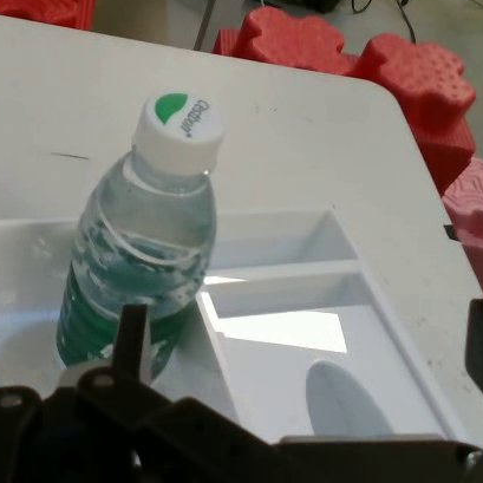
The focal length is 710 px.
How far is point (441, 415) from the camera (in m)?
0.33
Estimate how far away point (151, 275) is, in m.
0.29
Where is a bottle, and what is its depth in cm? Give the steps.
Position in the image: (145, 232)
Opposite edges: (80, 220), (212, 245)
Span in the image = √((212 - 80)² + (245 - 220)²) = 134 px
Real span ≈ 5.7 cm
Depth = focal length · real span / span in the image = 710 · 5.7 / 134 = 30.2 cm
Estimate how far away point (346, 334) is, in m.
0.36
